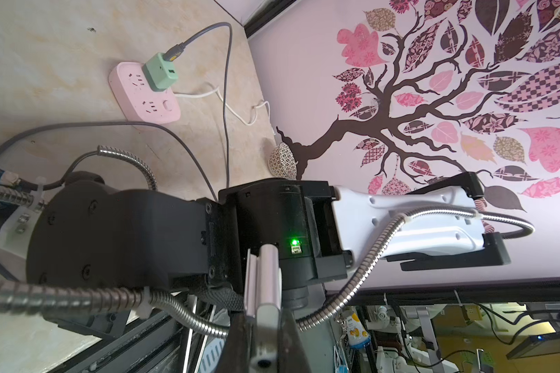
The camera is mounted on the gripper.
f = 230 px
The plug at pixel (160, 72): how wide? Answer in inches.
It measures about 2.0 inches.

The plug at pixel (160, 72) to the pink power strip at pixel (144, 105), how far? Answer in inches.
approx 2.2 inches

